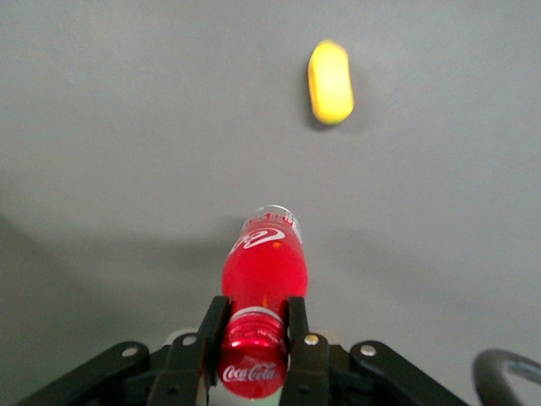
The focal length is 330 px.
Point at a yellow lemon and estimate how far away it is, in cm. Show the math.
Pixel: (330, 83)
Endpoints: (324, 41), (335, 124)
Apparent size = sqrt((335 - 324)^2 + (124 - 41)^2) = 84 px
Physical size ≈ 9.1 cm
Distance from the camera = focal length * physical size / apparent size = 330 * 9.1 / 84 = 35.8 cm
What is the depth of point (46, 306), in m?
0.449
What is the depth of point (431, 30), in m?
0.373
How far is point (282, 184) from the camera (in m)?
0.411
